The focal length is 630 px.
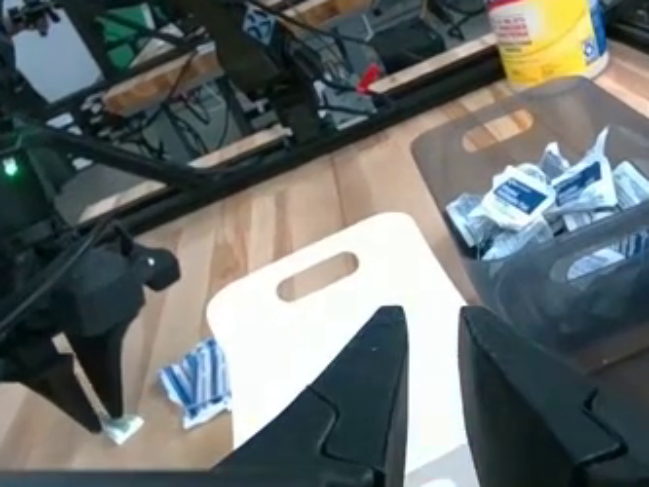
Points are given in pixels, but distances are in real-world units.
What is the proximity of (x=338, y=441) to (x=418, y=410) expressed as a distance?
20.5 centimetres

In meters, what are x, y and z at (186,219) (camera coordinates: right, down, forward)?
(-0.161, -0.029, 0.767)

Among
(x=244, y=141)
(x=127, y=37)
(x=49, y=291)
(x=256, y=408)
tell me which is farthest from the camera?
(x=127, y=37)

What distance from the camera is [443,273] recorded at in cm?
32.6

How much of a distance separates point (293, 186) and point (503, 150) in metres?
0.296

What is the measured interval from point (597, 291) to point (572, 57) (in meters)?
0.377

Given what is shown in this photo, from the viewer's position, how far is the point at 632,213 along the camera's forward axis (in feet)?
0.974

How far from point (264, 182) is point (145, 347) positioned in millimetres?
275

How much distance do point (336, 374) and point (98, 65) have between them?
83.65 inches

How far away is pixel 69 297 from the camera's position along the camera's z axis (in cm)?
41.8

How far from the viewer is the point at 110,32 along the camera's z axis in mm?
2230

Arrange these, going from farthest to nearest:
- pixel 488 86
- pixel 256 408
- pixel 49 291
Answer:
pixel 488 86
pixel 49 291
pixel 256 408

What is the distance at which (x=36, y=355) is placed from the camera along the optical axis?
42.9cm

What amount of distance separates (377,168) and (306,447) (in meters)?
0.615

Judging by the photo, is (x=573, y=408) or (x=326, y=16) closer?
(x=573, y=408)

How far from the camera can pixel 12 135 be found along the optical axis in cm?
42.6

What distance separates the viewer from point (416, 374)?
27.6cm

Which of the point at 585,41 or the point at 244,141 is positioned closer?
the point at 585,41

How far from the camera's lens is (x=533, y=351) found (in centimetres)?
8.6

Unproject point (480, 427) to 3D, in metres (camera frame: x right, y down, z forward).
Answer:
(0.023, 0.027, 0.091)

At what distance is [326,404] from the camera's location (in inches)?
2.80

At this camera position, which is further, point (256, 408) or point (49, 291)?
point (49, 291)

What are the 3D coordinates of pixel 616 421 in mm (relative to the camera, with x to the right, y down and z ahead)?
(31, 19, 65)
